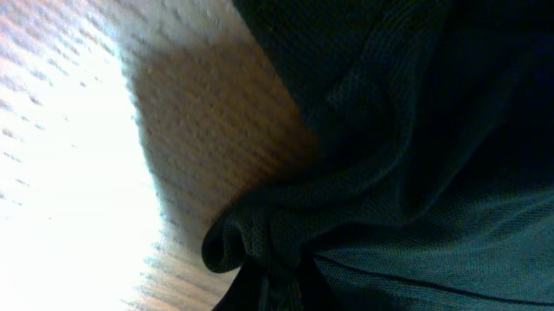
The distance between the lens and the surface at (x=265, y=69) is 3 inches.
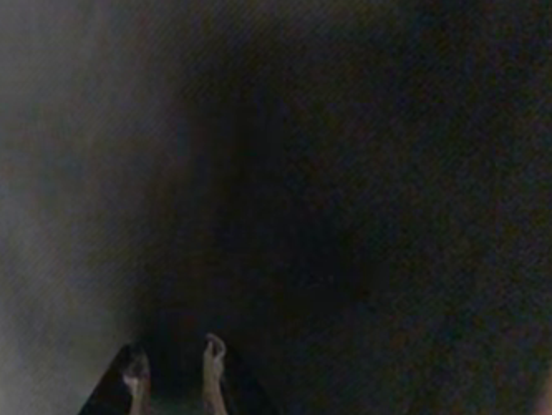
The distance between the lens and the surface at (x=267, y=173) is 4 inches.
